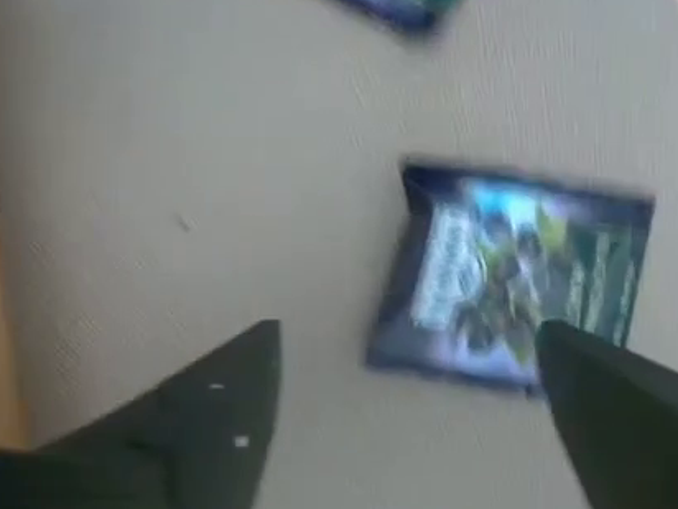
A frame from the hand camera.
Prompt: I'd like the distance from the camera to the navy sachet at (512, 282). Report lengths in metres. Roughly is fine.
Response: around 0.16 m

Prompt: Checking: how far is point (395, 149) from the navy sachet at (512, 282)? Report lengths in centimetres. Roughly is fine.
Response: around 5 cm

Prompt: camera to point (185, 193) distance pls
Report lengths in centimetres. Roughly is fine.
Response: around 16 cm

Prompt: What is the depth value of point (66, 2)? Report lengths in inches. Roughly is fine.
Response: around 6 in

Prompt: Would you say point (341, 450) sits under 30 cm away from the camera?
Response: yes

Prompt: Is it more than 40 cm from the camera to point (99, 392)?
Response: no

